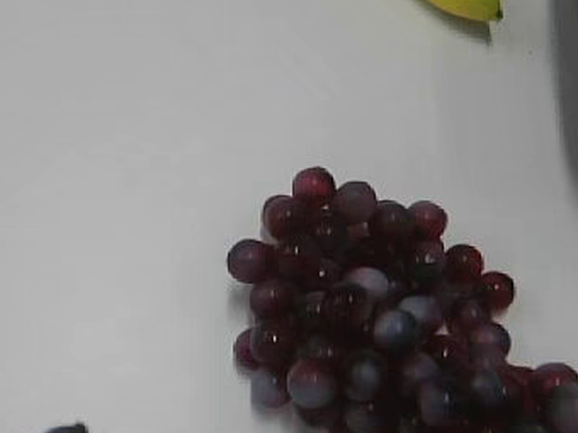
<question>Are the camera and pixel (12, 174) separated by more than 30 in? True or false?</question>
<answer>False</answer>
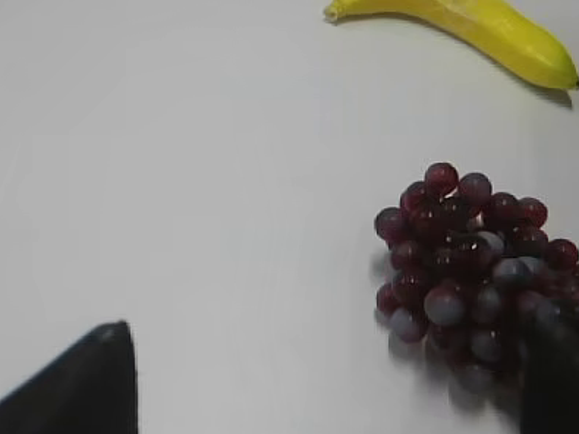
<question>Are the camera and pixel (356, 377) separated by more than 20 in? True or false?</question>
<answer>False</answer>
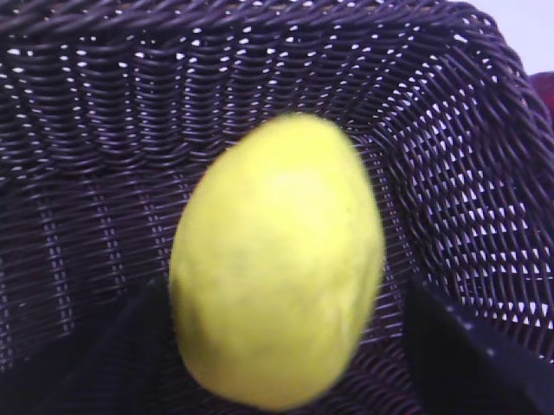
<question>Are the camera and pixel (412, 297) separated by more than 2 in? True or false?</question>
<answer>True</answer>
